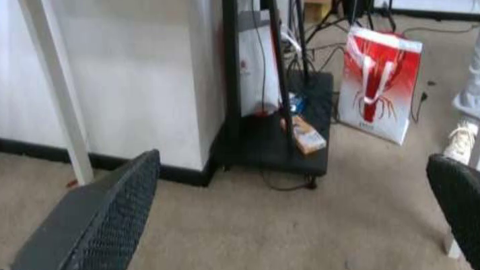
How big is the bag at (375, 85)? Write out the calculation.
Real size ≈ 27.9 cm
Endpoints: (342, 79), (412, 92)
Size in pixels = √((412 − 342)² + (92 − 79)²) = 71 px
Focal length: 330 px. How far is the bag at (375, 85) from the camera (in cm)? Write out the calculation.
Distance from the camera = focal length × real size ÷ size in pixels = 330 × 27.9 ÷ 71 = 129.7 cm
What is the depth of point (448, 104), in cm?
159.3
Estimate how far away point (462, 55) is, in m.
2.067
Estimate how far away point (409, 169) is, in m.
1.216
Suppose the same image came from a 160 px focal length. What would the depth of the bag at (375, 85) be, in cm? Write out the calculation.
Distance from the camera = focal length × real size ÷ size in pixels = 160 × 27.9 ÷ 71 = 62.9 cm
